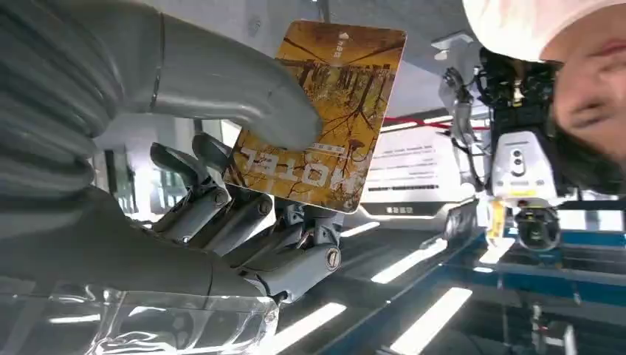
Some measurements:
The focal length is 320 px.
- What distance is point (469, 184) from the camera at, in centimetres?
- approximately 186.8 centimetres
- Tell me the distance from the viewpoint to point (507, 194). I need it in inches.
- approximately 64.1 inches
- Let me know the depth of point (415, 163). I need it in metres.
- approximately 7.013 metres
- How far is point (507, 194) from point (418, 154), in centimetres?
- approximately 552.7 centimetres
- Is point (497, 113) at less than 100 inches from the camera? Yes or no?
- yes
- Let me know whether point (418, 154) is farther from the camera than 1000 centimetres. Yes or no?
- no
